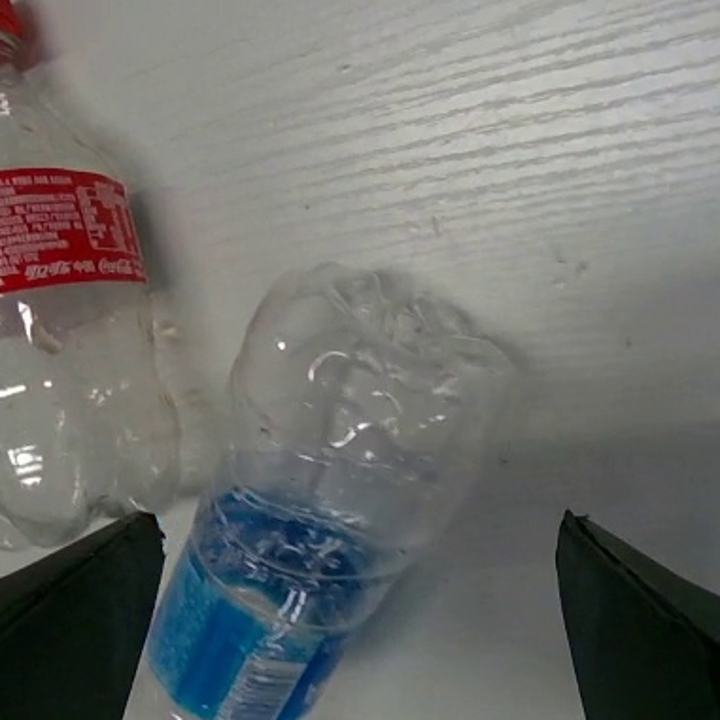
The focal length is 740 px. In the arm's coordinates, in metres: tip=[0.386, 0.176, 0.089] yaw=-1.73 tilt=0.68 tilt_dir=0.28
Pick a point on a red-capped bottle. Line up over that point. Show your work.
Red-capped bottle: at (17, 222)
Going straight down, the gripper lands at: (453, 441)
Error right in the picture ≈ -0.104 m
Error up in the picture ≈ 0.061 m
Picture right, in the arm's axes = (cos(yaw), sin(yaw)) = (cos(-1.73), sin(-1.73)) = (-0.159, -0.987)
Picture up, in the arm's axes = (-sin(yaw), cos(yaw)) = (0.987, -0.159)
Move = error right × picture right + error up × picture up = -0.104 × (-0.159, -0.987) + 0.061 × (0.987, -0.159) = (0.077, 0.093) m
Goal = tip + move = (0.386, 0.176) + (0.077, 0.093) = (0.463, 0.269) m
Length of the move = √(0.077² + 0.093²) = 0.121 m
Lined up before the move (within 0.02 m)? 0.121 ≥ 0.02, so no
